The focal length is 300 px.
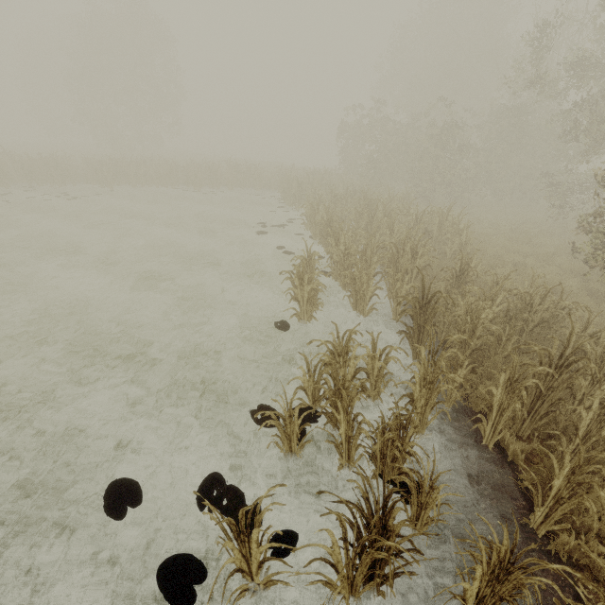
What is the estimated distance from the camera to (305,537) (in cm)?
375

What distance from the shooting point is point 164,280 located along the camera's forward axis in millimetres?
10078

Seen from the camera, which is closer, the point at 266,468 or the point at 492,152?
the point at 266,468

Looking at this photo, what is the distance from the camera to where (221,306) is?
8.80m

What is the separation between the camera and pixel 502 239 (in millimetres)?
12680

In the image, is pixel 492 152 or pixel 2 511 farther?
pixel 492 152

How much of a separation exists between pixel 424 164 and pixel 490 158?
183 inches

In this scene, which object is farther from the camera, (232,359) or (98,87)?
(98,87)

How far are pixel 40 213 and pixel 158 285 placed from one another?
1137cm

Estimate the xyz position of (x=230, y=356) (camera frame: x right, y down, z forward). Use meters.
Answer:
(-1.66, 1.24, 6.93)

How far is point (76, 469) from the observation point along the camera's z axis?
4527 millimetres

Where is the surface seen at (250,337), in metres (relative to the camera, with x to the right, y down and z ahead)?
(-1.29, 0.89, 7.56)

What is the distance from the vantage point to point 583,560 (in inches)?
133

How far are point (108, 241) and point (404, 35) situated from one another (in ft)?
112

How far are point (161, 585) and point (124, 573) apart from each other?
844 millimetres

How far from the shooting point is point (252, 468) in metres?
4.57

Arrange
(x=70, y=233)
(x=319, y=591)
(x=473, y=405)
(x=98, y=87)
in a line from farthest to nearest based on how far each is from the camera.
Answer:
(x=98, y=87) → (x=70, y=233) → (x=473, y=405) → (x=319, y=591)

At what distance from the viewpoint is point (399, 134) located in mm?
20984

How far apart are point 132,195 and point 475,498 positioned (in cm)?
2317

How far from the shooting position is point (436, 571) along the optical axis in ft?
11.1

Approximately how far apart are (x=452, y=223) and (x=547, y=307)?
5.83 meters

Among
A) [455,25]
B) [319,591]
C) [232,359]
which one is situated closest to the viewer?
[319,591]
